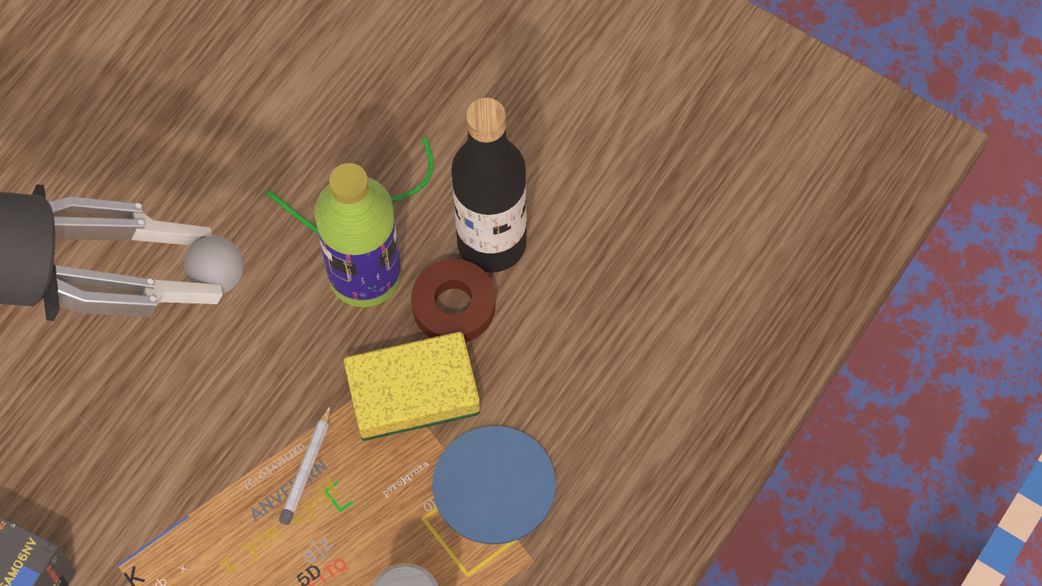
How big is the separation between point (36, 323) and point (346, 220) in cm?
31.3

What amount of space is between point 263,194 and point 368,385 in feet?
0.712

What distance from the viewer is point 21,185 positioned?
6.473 ft

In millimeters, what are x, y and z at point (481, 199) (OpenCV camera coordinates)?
(-31, -75, 1808)

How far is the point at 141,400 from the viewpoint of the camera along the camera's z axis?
189.2 centimetres

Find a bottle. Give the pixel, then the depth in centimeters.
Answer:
[489,191], 180.1 centimeters

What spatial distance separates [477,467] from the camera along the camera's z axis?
186.1cm

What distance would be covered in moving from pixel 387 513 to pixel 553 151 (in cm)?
36.0

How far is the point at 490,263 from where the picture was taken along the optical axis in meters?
1.919

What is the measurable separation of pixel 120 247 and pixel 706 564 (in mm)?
572

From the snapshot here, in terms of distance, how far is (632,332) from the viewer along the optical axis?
1913mm

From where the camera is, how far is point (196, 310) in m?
1.924

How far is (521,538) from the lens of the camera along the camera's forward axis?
6.037 feet

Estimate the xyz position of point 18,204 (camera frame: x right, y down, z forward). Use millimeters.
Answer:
(-342, -60, 1537)

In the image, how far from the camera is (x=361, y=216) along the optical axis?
1793 millimetres

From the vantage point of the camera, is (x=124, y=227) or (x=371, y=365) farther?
(x=371, y=365)

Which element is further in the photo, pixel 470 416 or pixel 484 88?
pixel 484 88

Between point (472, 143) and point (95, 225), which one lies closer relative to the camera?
point (95, 225)
